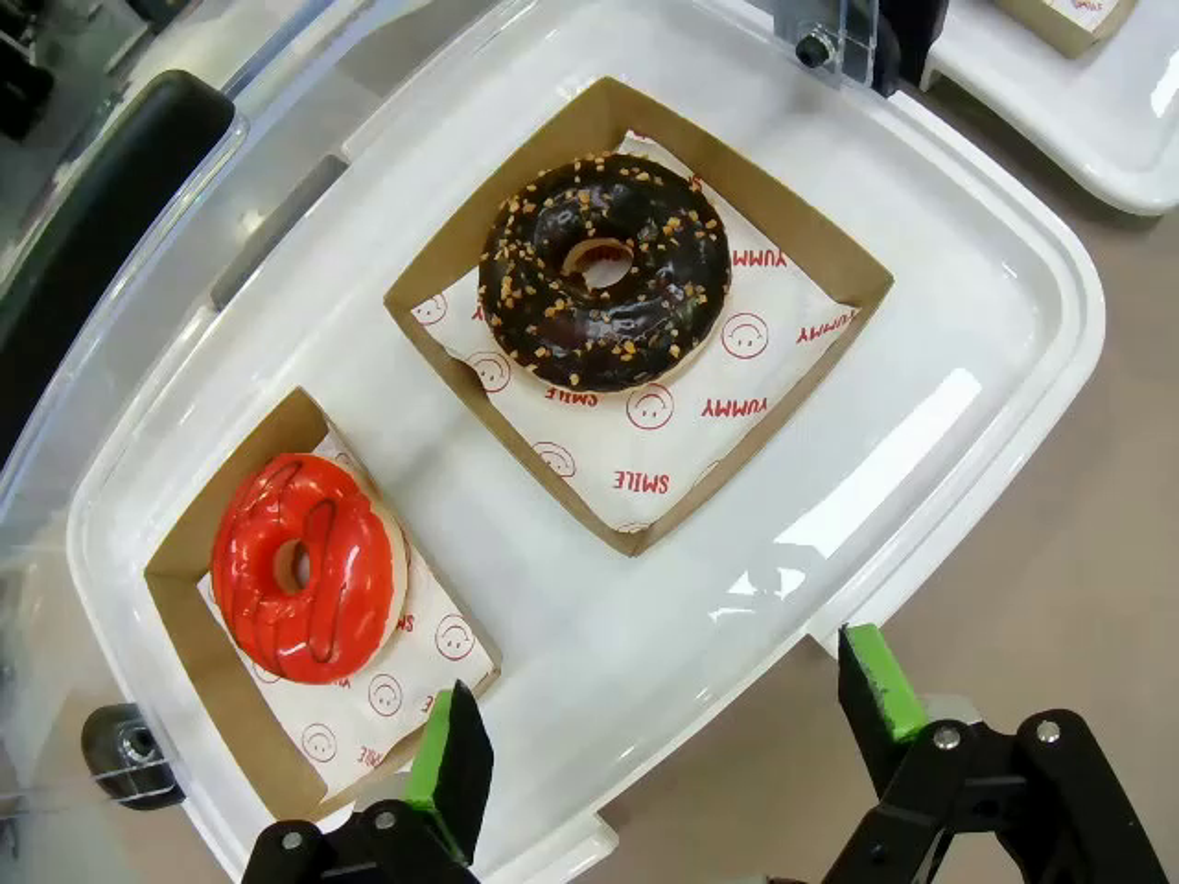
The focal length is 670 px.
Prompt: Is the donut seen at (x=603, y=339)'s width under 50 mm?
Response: No

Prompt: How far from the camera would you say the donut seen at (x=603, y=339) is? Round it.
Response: Around 9 in

